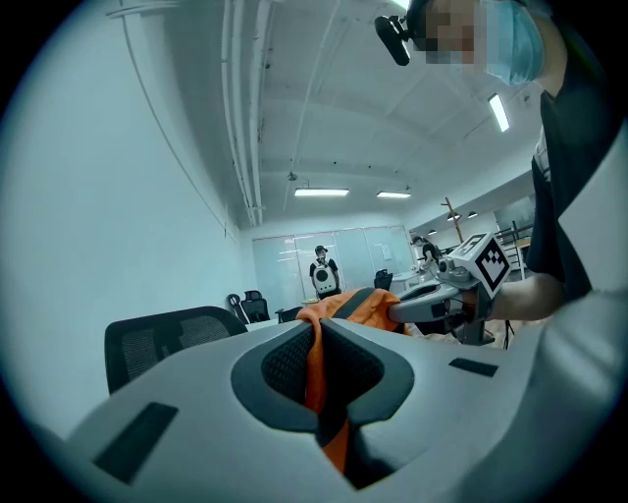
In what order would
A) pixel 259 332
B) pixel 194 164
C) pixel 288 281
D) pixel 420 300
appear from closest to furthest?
pixel 259 332 < pixel 420 300 < pixel 194 164 < pixel 288 281

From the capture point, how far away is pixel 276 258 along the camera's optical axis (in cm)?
361.1

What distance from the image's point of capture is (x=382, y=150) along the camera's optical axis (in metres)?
3.267

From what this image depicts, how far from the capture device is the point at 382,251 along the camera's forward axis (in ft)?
15.207

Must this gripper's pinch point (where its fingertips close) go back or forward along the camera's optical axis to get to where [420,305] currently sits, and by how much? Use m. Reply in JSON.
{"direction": "forward", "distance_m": 0.051}

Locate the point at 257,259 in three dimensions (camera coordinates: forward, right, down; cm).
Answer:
(346.1, -138.6, 30.1)

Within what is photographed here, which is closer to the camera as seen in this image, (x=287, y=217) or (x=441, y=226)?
(x=287, y=217)

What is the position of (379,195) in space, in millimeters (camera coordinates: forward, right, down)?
(3830, 1797, -1436)

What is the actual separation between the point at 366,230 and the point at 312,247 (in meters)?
1.958

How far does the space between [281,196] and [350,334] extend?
4168 millimetres

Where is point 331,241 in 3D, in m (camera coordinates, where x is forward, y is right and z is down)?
(4.214, 0.469, -0.180)

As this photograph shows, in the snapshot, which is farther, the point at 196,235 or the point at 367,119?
the point at 367,119

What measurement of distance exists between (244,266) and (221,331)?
10.655 ft

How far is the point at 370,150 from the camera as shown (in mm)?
3239

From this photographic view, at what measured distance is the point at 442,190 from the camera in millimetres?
3968

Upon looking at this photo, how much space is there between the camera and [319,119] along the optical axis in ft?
7.455

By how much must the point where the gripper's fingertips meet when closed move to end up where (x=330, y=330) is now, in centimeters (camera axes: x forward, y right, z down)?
(-1.8, 0.2, 0.3)

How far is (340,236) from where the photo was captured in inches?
171.15

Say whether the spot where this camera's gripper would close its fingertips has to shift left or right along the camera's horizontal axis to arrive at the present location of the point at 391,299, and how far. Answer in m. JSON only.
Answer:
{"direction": "right", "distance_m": 0.101}

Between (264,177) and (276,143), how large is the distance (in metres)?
0.818

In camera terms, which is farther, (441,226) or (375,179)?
(441,226)

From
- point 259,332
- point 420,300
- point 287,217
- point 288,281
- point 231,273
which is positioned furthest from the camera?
point 287,217

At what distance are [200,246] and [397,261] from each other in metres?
5.294

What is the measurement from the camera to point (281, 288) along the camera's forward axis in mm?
3406

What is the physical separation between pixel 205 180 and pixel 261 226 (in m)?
2.337

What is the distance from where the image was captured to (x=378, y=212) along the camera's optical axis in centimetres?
508.7

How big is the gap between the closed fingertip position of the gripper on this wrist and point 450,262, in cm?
21.7
